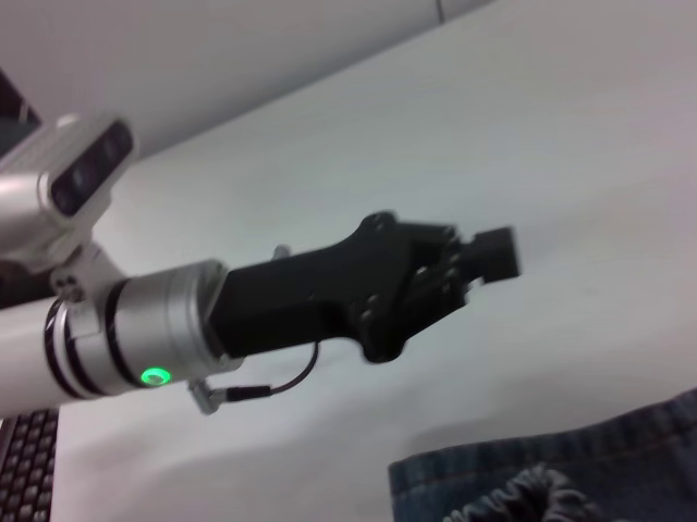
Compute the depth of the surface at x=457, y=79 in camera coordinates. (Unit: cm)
About 57.9 cm

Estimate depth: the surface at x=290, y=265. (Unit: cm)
About 28.3 cm

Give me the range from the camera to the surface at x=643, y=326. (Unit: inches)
About 14.4 in

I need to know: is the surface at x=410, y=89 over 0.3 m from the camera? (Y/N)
Y

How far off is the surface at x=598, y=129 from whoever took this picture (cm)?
About 48.0 cm

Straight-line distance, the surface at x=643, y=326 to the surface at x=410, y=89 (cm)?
About 31.6 cm

